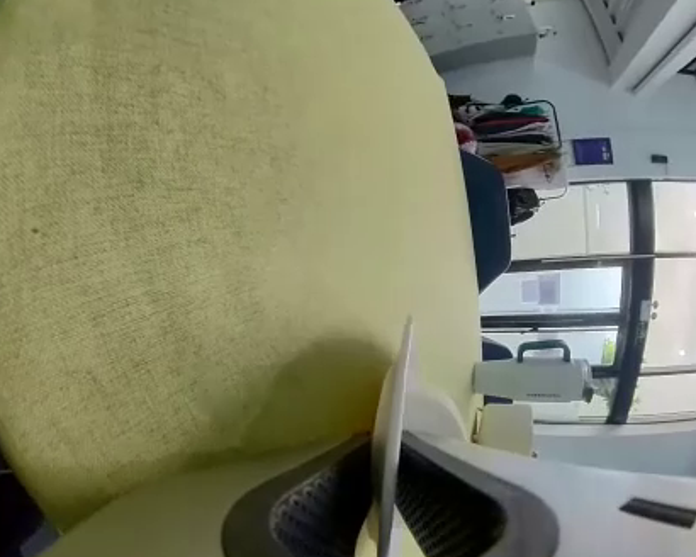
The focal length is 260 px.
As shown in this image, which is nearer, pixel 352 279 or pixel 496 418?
pixel 352 279

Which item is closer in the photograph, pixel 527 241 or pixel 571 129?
pixel 571 129

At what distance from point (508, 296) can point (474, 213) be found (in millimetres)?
3108

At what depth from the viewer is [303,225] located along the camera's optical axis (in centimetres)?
12.5

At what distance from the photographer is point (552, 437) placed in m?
2.675

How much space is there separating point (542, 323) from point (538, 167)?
2.064 m

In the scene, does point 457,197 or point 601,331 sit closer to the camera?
point 457,197

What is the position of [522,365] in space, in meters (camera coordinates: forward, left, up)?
(0.428, -0.350, -0.172)

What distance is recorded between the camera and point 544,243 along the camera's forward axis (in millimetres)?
2685

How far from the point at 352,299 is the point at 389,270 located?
0.054m

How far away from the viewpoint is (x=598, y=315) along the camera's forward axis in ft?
7.972

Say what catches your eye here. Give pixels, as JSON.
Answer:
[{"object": "plate", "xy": [391, 438]}]

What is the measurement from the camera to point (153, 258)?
71mm

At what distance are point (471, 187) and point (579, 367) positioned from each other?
486mm

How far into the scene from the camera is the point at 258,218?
4.14 inches

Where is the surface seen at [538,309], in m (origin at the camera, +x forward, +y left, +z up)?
(2.883, -2.559, -0.376)

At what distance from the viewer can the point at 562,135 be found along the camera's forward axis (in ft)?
6.907

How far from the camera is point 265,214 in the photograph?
0.108 metres
